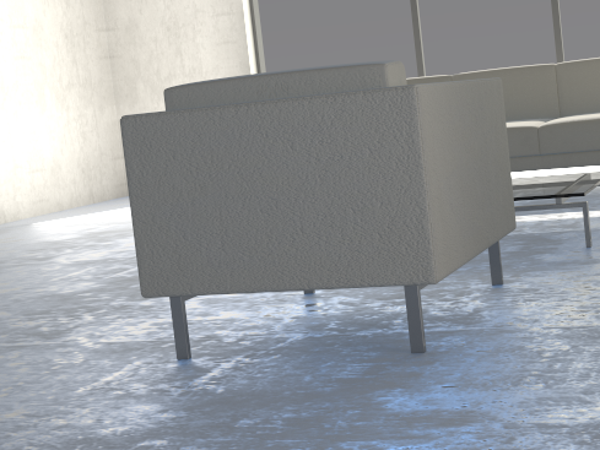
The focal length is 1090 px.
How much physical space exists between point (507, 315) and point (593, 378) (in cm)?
65

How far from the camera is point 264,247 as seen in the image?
2.52 meters

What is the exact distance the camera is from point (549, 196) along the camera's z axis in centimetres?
356

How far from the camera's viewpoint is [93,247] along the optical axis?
17.7 ft

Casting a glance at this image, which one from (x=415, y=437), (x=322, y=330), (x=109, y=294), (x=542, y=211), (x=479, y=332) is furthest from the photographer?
(x=542, y=211)

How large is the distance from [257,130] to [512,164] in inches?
111

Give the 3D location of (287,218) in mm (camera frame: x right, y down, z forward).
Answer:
(-26, -15, 2486)

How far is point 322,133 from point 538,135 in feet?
9.22

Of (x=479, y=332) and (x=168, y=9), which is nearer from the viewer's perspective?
(x=479, y=332)

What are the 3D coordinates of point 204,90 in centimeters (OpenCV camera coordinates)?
(-22, -32, 260)

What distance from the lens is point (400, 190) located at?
2368mm

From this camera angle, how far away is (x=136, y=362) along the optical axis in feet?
8.89

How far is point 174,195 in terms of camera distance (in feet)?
8.51

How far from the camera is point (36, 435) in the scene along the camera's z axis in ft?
7.14

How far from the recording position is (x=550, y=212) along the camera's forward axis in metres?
4.61

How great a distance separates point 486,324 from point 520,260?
906 millimetres

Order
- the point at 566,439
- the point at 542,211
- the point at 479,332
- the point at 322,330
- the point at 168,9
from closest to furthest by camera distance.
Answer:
the point at 566,439 → the point at 479,332 → the point at 322,330 → the point at 542,211 → the point at 168,9

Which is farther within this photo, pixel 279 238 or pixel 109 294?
pixel 109 294

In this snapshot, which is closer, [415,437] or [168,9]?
[415,437]

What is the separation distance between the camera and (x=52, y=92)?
8.00 metres

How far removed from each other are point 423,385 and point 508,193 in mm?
1010

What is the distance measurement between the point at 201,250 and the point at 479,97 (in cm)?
82

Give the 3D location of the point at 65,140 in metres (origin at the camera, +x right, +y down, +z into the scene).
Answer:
(-1.69, -0.62, 8.12)
